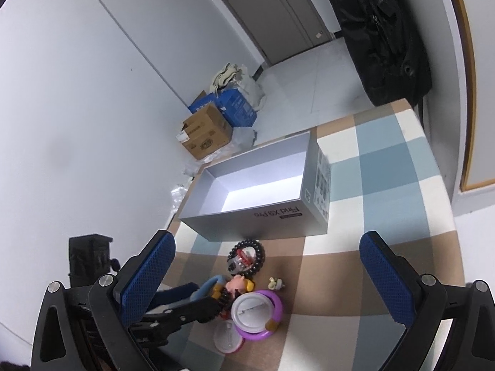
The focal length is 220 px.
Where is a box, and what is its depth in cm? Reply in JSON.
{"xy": [269, 192], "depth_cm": 30.7}
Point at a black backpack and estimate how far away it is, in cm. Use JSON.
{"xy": [384, 44], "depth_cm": 32.9}
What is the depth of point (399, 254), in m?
0.155
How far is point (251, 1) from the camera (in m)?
1.914
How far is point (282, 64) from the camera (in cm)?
231.1
